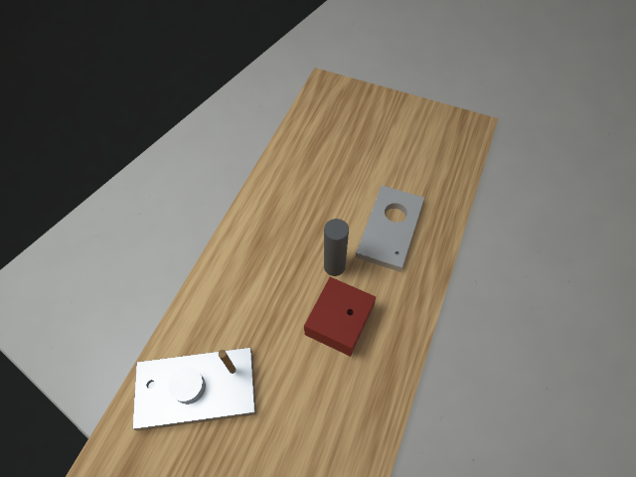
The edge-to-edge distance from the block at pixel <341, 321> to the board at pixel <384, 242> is 0.046 meters.
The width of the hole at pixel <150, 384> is 0.009 meters.
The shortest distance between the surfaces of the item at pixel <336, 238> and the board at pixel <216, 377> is 0.117 meters.
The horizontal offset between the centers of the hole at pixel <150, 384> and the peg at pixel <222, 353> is 0.079 meters.
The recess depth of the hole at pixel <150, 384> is 0.007 meters.
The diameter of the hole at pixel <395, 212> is 0.027 meters.
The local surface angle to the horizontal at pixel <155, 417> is 0 degrees.
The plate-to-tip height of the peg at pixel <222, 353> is 0.056 meters.
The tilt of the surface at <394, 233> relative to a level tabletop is 0 degrees.
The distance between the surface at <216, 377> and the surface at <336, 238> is 0.180 meters.
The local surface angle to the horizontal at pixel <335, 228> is 0 degrees.
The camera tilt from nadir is 30 degrees.
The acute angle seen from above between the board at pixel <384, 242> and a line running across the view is 70 degrees.
